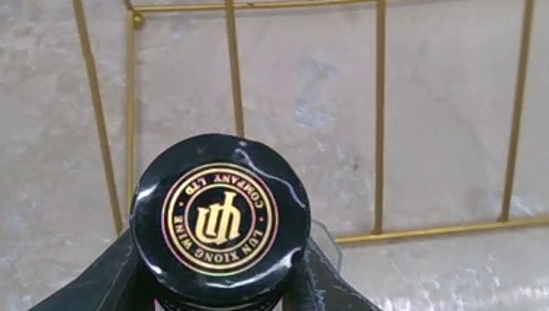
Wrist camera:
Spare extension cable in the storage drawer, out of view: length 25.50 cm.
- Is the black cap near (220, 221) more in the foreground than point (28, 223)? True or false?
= True
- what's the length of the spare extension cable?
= 25.50 cm
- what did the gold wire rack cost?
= Can't tell from the photo.
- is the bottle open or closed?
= The bottle is closed.
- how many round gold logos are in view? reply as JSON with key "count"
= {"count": 1}
